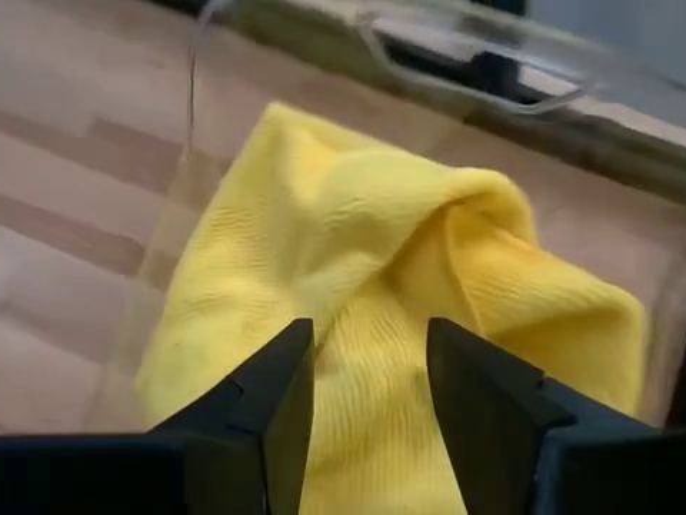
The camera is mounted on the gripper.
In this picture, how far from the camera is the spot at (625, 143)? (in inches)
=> 9.6 in
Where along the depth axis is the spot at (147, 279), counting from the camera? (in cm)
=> 23.1 cm
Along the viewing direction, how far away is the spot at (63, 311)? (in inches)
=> 8.9 in
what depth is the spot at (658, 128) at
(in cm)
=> 24.3 cm
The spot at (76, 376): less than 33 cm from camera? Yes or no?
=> yes
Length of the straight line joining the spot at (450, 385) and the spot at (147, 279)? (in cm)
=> 18.5 cm
